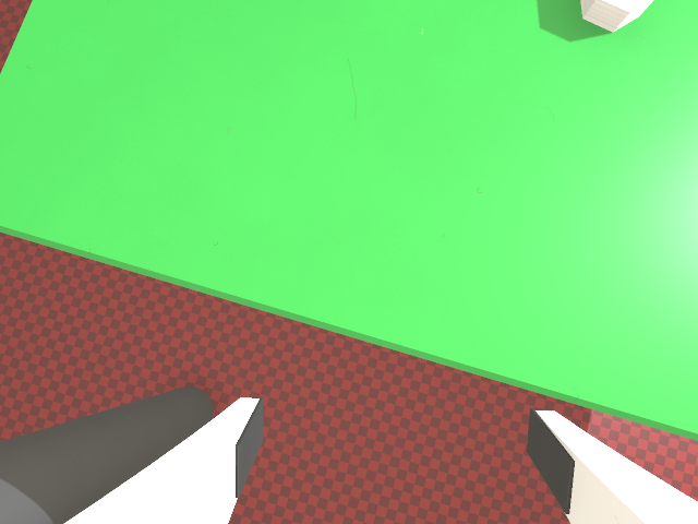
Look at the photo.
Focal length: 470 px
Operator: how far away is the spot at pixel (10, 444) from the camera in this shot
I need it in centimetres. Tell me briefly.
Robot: Roughly 38.8 cm.
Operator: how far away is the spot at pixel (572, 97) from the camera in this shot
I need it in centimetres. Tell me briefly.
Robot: Roughly 15.5 cm.
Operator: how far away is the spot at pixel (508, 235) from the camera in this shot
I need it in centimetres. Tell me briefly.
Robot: Roughly 14.8 cm.
